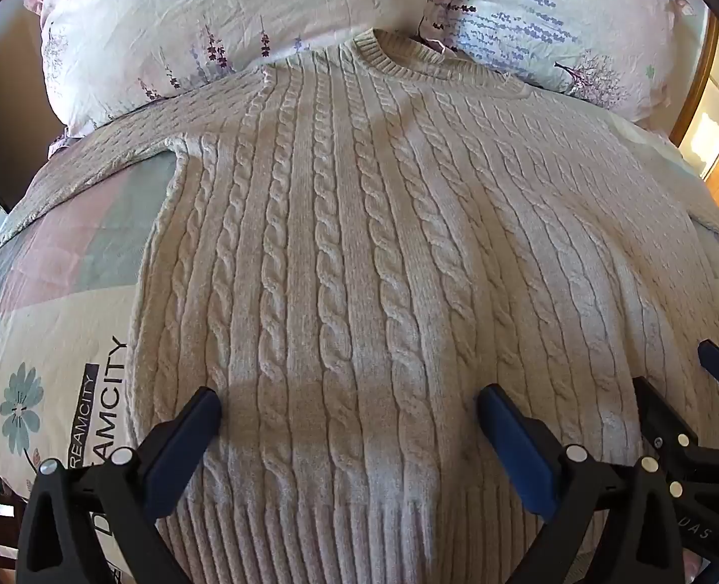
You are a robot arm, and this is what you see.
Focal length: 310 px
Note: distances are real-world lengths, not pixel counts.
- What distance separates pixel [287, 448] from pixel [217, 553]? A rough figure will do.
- ~5cm
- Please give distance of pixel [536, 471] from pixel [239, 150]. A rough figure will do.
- Straight line: 22cm.
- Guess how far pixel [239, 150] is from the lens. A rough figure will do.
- Approximately 17cm.
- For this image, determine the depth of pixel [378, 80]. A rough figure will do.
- The camera is 25cm from pixel [378, 80].
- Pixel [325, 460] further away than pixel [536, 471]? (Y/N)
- Y.
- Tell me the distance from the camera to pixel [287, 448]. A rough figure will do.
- Estimated at 9cm.
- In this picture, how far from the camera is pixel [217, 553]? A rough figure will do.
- I'd estimate 7cm.
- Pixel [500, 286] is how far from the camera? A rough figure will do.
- Somewhere near 13cm.
